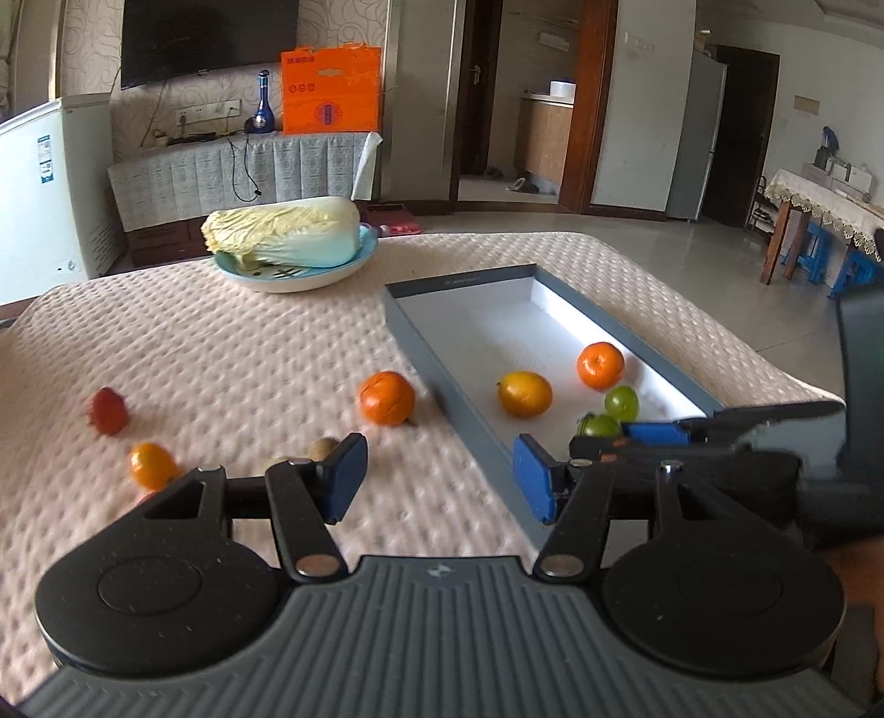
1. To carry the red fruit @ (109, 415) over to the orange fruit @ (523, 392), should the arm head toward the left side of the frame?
no
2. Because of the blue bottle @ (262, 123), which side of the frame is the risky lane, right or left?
left
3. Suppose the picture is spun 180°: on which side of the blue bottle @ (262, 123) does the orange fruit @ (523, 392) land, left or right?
left
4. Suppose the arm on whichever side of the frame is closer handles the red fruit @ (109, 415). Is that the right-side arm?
no
